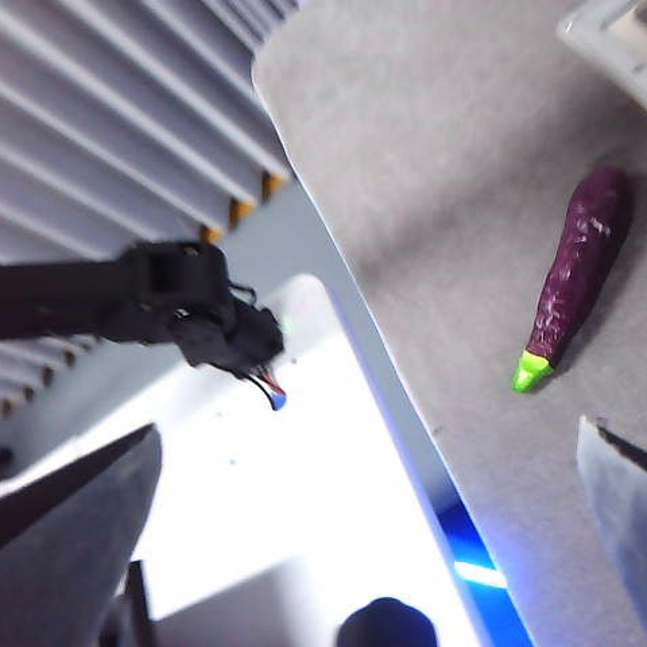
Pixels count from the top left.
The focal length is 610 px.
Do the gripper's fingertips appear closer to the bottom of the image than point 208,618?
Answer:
No
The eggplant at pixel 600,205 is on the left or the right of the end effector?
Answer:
Right
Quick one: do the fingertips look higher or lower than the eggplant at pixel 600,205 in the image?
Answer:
Lower
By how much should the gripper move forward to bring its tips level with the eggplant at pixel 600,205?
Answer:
29.8 centimetres
